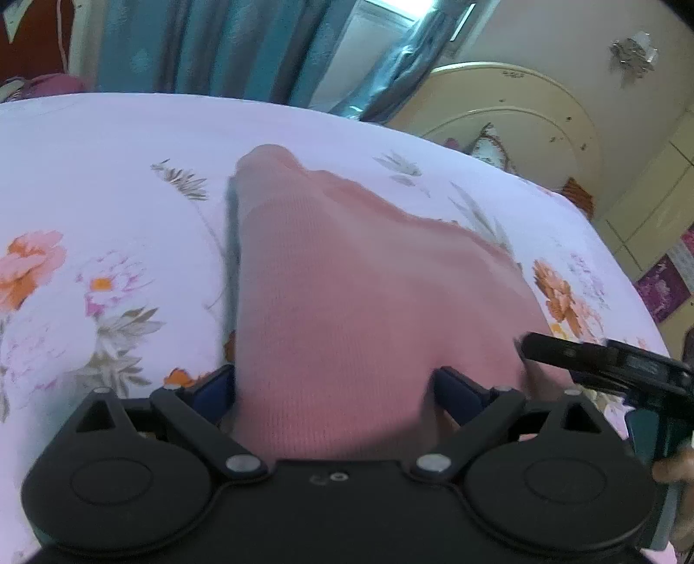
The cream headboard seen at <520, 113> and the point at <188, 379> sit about sixty-four inches from each other.
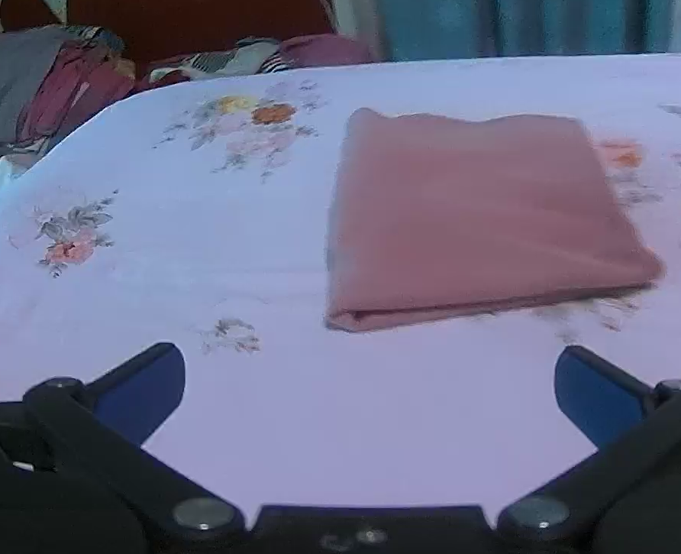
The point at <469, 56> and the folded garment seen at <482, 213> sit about forty-eight inches from each other.
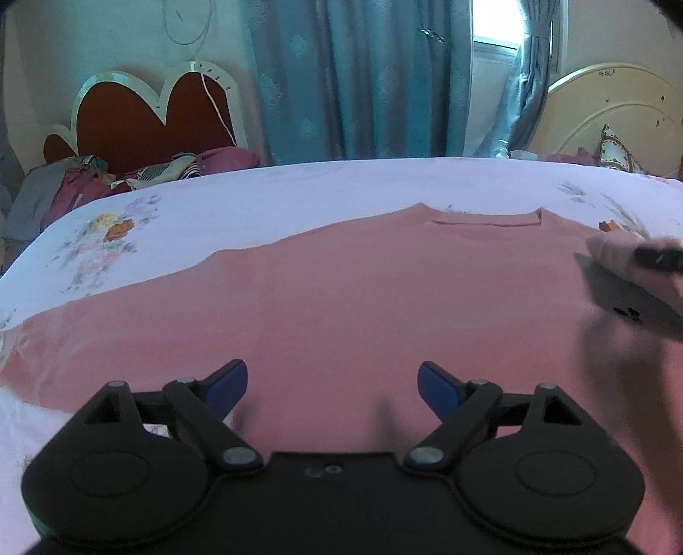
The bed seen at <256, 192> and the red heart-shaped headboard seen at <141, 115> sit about forty-nine inches from each other.
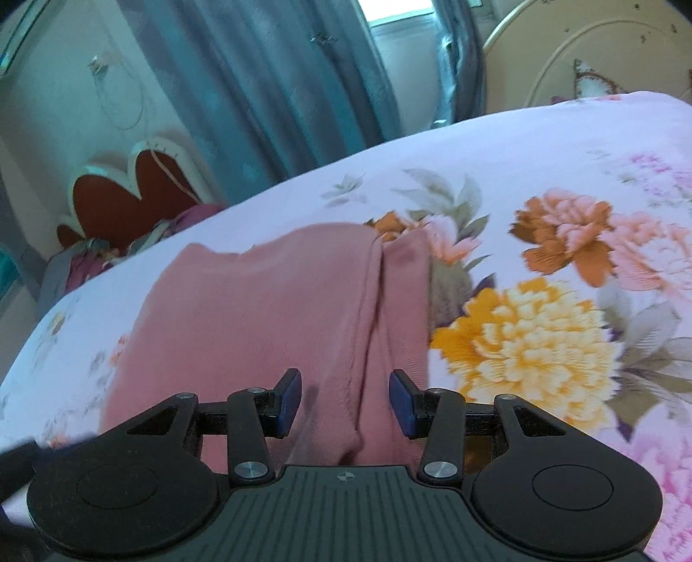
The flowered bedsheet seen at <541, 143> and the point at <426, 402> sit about fourteen inches from each other.
